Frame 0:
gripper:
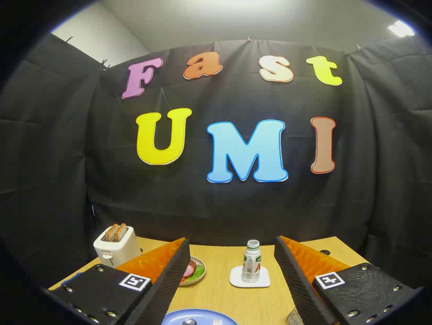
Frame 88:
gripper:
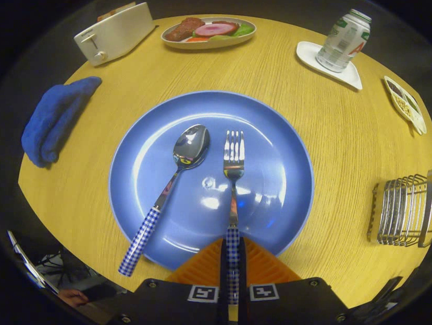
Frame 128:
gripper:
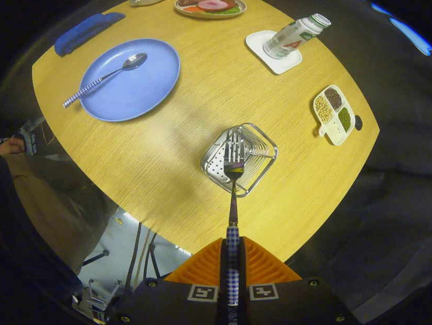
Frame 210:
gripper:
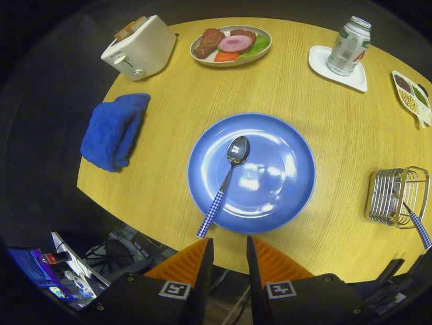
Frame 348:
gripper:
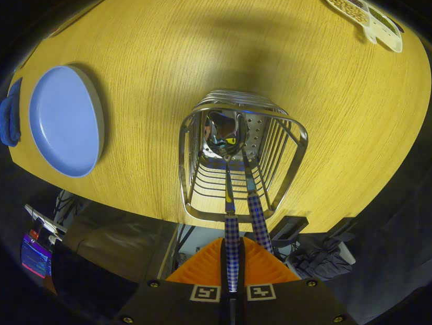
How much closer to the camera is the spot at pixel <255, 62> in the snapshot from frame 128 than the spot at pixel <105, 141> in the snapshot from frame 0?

51.2 cm

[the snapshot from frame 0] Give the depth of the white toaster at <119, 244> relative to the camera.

about 44.3 cm

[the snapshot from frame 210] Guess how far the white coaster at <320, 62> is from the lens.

about 26.8 cm

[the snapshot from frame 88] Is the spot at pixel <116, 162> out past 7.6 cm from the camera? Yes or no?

yes

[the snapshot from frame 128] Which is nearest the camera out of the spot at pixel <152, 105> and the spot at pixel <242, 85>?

the spot at pixel <152, 105>

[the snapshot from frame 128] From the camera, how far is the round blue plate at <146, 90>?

about 27.8 cm

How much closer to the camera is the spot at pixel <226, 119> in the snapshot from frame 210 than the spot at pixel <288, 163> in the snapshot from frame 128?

8.5 cm

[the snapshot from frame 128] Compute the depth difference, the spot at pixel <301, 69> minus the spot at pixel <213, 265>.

about 25.4 cm

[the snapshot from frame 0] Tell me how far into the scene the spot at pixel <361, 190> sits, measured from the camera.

about 60.9 cm

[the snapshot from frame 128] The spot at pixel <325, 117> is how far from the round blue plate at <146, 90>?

about 41.1 cm

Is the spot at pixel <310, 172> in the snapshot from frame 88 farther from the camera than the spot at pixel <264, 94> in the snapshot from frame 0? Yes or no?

no

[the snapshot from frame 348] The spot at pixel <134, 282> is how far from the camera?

about 24.5 cm

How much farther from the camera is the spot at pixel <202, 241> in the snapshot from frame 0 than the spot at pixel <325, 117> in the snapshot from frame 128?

39.1 cm

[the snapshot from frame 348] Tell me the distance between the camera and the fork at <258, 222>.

about 12.5 cm

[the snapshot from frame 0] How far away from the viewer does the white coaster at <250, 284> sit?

about 41.8 cm

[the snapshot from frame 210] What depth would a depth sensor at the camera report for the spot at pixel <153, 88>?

about 39.1 cm

